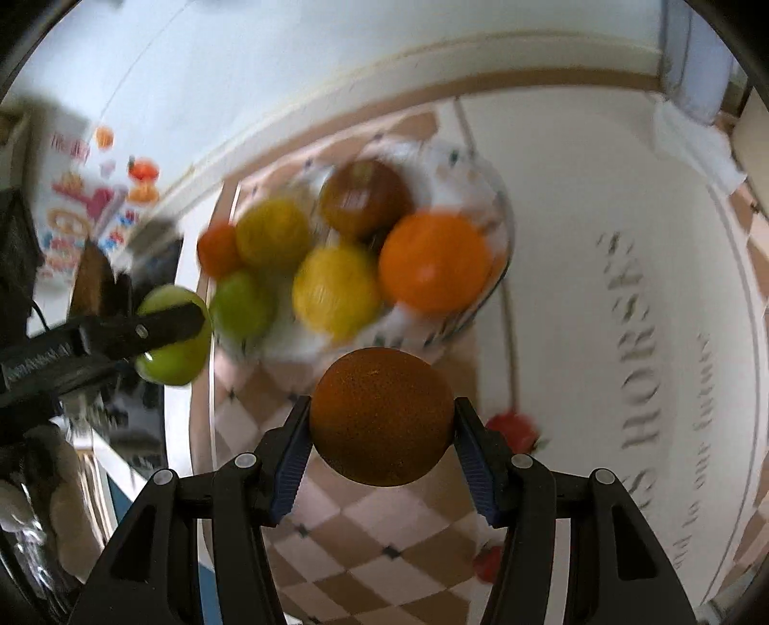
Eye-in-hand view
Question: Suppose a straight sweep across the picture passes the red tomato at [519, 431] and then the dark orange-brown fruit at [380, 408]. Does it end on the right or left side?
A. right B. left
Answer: B

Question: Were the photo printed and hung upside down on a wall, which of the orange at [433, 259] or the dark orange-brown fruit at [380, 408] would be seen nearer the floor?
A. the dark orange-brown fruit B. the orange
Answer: B

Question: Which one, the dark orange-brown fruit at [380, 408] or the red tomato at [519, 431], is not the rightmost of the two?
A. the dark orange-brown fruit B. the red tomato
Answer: A

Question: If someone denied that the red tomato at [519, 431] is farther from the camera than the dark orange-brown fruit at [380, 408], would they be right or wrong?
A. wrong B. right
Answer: A

